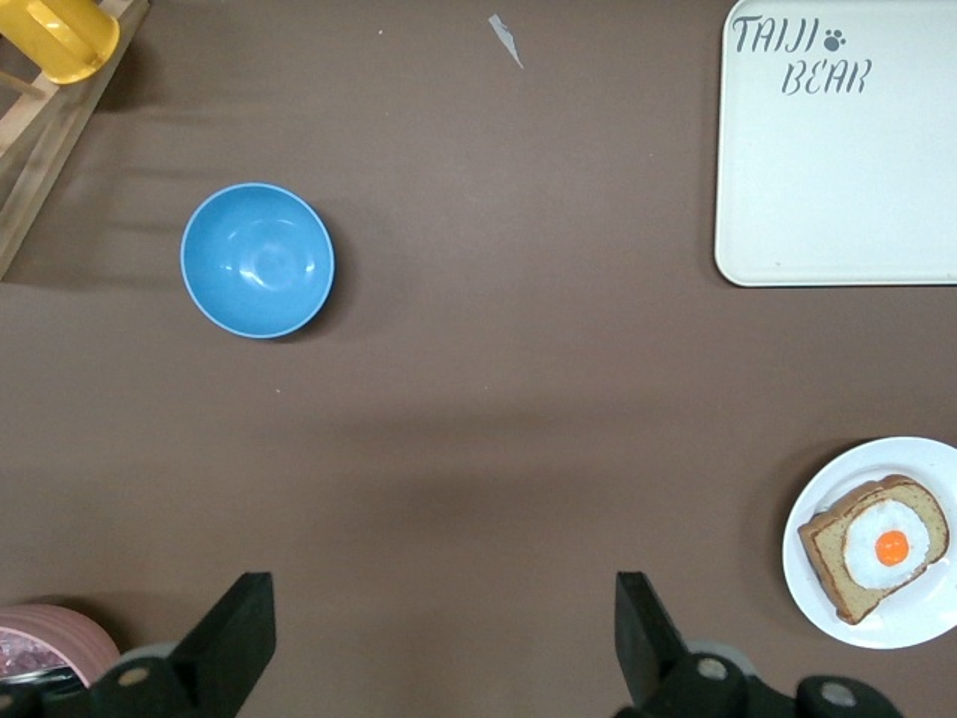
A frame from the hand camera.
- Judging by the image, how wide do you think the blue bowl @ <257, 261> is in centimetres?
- The estimated width of the blue bowl @ <257, 261> is 13 cm.
